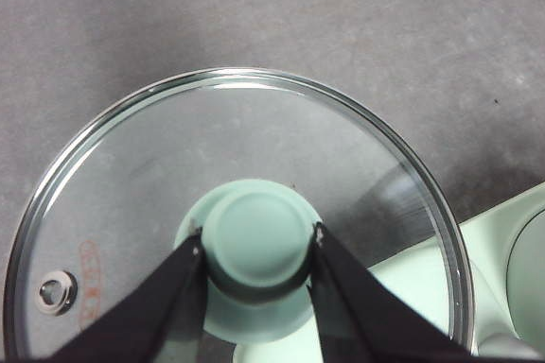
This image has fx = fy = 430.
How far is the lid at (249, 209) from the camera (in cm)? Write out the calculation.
True size ≈ 14.7 cm
Opposite edges: (25, 215), (445, 204)
Size in the image = sqrt((445 - 25)^2 + (215 - 204)^2) = 420 px
Depth = focal length * true size / size in the image = 430 * 14.7 / 420 = 15.1 cm
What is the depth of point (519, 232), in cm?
32.1
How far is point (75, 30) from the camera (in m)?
0.42
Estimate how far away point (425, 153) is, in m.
0.40
